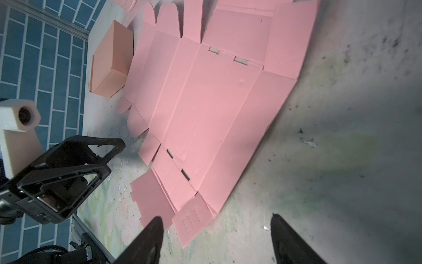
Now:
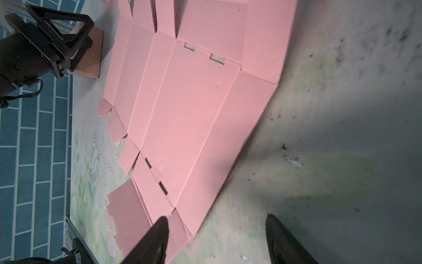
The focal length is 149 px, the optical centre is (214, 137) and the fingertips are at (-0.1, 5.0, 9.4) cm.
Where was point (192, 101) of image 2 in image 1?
[215, 96]
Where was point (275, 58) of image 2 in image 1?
[295, 59]
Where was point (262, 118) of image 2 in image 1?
[282, 109]
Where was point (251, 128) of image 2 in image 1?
[272, 117]
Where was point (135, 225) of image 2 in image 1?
[158, 209]
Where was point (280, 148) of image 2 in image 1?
[297, 132]
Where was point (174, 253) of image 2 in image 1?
[196, 232]
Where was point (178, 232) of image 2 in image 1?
[202, 211]
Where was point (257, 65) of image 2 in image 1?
[278, 65]
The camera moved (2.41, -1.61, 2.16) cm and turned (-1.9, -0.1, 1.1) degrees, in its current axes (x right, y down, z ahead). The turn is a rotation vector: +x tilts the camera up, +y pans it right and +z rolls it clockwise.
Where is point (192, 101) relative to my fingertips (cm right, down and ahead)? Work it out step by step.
Match in image 1: (215, 96)
Lens distortion: small
Without the rotation = (215, 96) rotated by (1.9, 0.1, -1.1) degrees = (214, 91)
Disparity in x = 214 - 192 = 22 px
Pixels from centre = 214 - 214 = 0 px
Depth = (focal length * move right - pixels from centre * move ahead) / disparity = (149 * 2.41 - 0 * 2.16) / 22 = (359.09 - 0) / 22 = 359.09 / 22 = 16.3 cm
Right of the camera: about -2.4 cm
Down from the camera: about -3.7 cm
Offset = (right, down, depth) - fingertips = (-2.4, -3.7, 16.3) - (-0.1, 5.0, 9.4) = (-2.3, -8.7, 6.9) cm
Between the fingers? no
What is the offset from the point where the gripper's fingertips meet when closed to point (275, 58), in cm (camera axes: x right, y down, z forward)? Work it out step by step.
Match in image 1: (295, 59)
Lens distortion: small
Without the rotation = (295, 59) rotated by (1.9, 0.1, -1.1) degrees = (295, 51)
Disparity in x = 295 - 275 = 20 px
Pixels from centre = 295 - 214 = 81 px
Depth = (focal length * move right - pixels from centre * move ahead) / disparity = (149 * 2.41 - 81 * 2.16) / 20 = (359.09 - 174.96) / 20 = 184.13 / 20 = 9.2 cm
Right of the camera: about 3.8 cm
Down from the camera: about -4.6 cm
Offset = (right, down, depth) - fingertips = (3.8, -4.6, 9.2) - (-0.1, 5.0, 9.4) = (3.9, -9.6, -0.2) cm
Between the fingers? no
